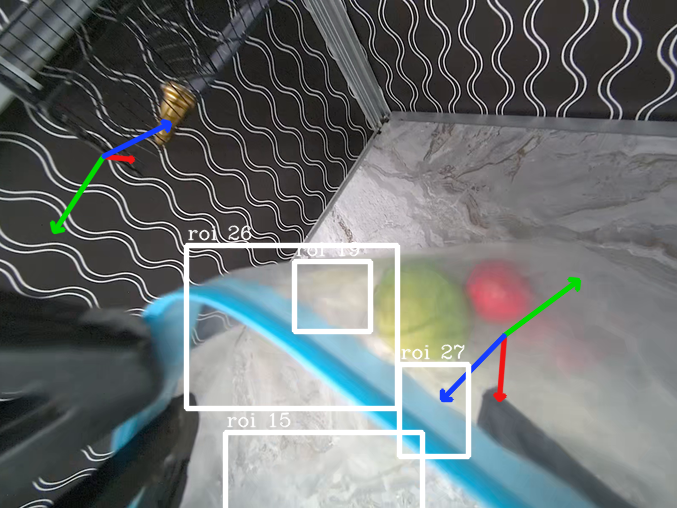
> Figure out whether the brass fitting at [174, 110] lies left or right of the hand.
left
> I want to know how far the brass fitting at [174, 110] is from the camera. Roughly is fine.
26cm
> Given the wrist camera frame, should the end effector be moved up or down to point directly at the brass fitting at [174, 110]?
up
